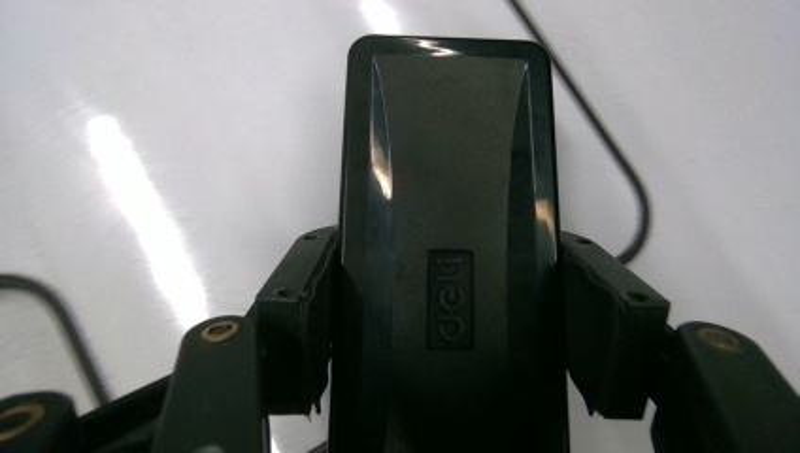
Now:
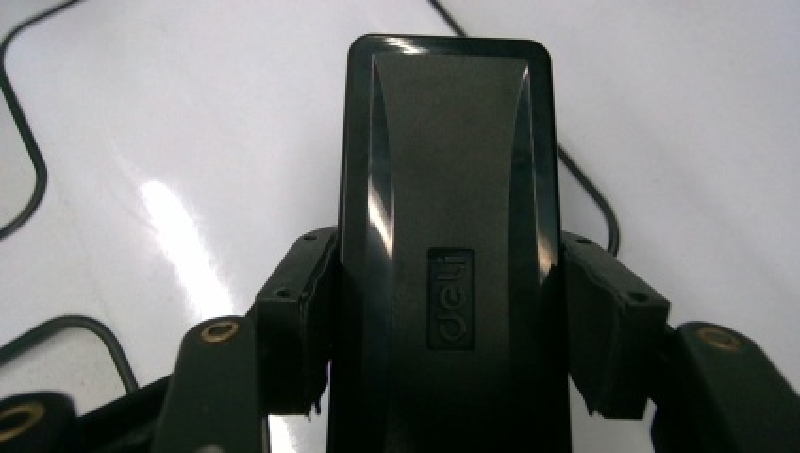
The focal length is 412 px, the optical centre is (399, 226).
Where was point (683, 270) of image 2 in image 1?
[708, 263]
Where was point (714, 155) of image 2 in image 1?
[748, 142]
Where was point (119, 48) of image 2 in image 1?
out of view
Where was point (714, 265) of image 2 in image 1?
[739, 259]
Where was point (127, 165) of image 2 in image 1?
[78, 93]
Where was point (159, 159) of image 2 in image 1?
[121, 90]
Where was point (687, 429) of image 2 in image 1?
on the gripper
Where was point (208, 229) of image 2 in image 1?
[181, 180]
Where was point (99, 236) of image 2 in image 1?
[40, 179]
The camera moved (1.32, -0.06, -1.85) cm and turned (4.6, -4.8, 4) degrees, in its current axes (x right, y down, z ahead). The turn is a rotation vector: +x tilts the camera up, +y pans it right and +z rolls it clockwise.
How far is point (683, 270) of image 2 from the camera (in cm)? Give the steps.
In image 1: (708, 263)
Lens distortion: small
Without the rotation = (708, 263) rotated by (-4.6, 4.8, -4) degrees = (772, 276)
Parallax in x = 772 − 683 = 89 px
Pixels from centre = 772 − 399 = 373 px
Depth = (focal length × move right − pixels from centre × move ahead) / parallax = (412 × 1.32 − 373 × (-1.85)) / 89 = (543.84 − (-690.05)) / 89 = 1233.89 / 89 = 13.9 cm
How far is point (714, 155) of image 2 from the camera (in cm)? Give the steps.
In image 1: (748, 142)
Lens distortion: small
Without the rotation = (748, 142) rotated by (-4.6, 4.8, -4) degrees = (799, 144)
Parallax in x = 799 − 714 = 85 px
Pixels from centre = 799 − 399 = 400 px
Depth = (focal length × move right − pixels from centre × move ahead) / parallax = (412 × 1.32 − 400 × (-1.85)) / 85 = (543.84 − (-740)) / 85 = 1283.84 / 85 = 15.1 cm
